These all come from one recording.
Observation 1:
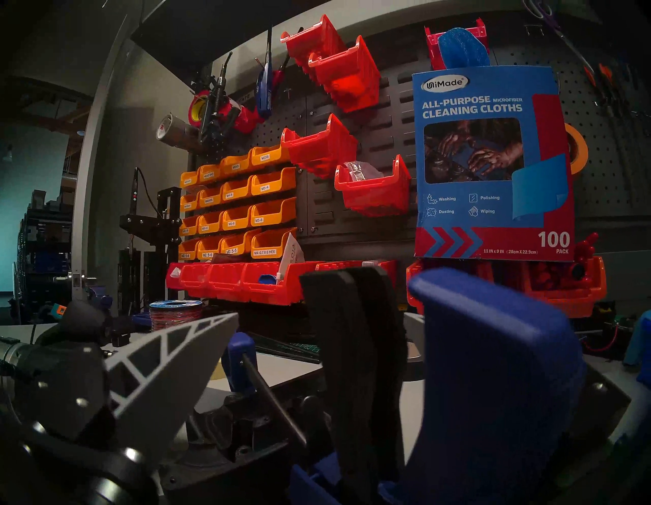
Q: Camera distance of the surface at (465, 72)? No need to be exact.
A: 26 centimetres.
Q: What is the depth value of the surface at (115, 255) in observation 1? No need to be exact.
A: 128 centimetres.
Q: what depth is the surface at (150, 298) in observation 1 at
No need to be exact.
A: 68 centimetres.
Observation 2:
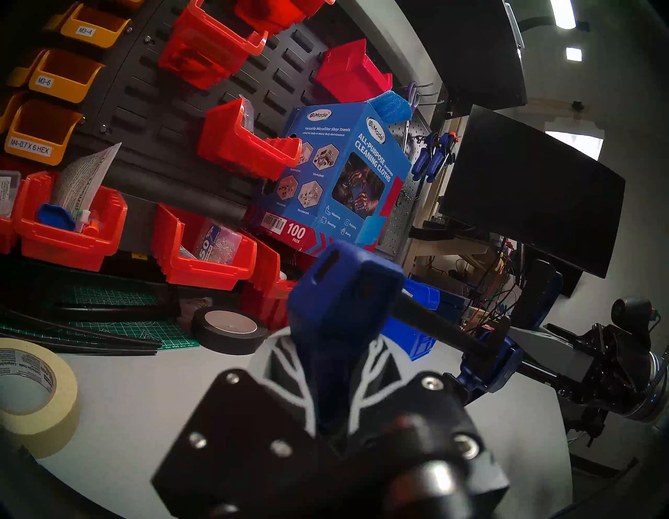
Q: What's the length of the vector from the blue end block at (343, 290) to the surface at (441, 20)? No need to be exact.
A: 92 centimetres.
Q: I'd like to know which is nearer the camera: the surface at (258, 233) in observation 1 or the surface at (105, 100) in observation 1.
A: The surface at (258, 233) in observation 1.
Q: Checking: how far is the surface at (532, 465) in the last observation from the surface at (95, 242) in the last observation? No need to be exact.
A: 56 centimetres.
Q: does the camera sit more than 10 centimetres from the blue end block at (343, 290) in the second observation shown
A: Nope.
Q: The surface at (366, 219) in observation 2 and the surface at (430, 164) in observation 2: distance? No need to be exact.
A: 49 centimetres.
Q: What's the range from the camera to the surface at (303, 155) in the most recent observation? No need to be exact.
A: 39 centimetres.
